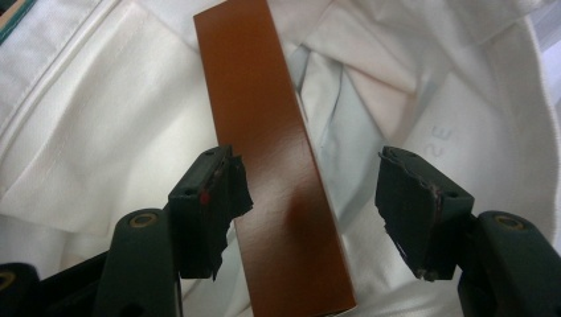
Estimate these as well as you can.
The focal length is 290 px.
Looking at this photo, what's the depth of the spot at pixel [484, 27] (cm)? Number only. 12.3
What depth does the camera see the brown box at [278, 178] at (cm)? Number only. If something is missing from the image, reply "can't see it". 14.4
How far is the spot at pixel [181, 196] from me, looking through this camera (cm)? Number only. 7.1
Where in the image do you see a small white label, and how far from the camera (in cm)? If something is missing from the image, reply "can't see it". can't see it
